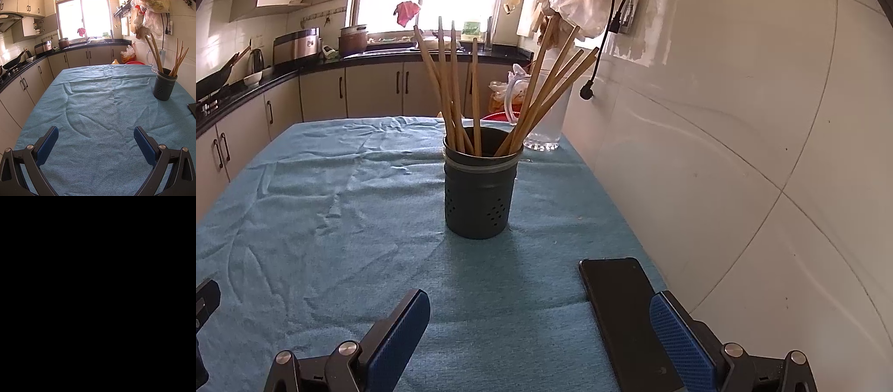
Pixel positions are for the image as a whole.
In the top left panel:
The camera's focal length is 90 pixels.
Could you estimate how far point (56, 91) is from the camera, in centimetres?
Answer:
37.7 centimetres
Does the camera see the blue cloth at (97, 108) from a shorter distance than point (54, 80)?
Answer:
yes
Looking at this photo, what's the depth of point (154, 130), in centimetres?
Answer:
19.5 centimetres
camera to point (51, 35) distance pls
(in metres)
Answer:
1.511 metres
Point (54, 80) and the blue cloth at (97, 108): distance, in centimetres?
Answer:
33.1 centimetres
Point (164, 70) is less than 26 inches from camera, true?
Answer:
yes
